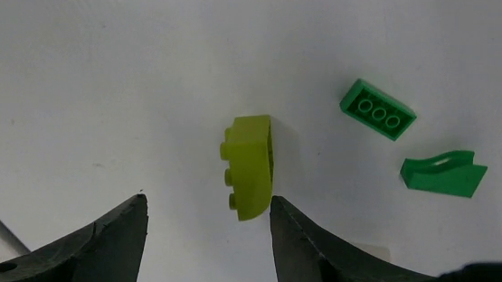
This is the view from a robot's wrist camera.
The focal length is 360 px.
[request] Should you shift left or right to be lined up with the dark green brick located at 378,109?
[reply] right
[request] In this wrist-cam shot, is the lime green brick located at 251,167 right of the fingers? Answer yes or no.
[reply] yes
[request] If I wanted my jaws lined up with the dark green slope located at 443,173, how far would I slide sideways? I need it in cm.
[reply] right: 11.7 cm
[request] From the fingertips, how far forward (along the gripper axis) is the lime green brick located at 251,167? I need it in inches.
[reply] 1.1 in
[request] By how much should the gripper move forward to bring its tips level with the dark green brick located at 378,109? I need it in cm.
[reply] 4.5 cm
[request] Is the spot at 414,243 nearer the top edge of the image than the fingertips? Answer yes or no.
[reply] no
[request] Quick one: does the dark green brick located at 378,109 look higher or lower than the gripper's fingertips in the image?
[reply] higher
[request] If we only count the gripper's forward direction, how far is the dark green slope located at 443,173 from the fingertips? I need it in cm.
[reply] 2.7 cm
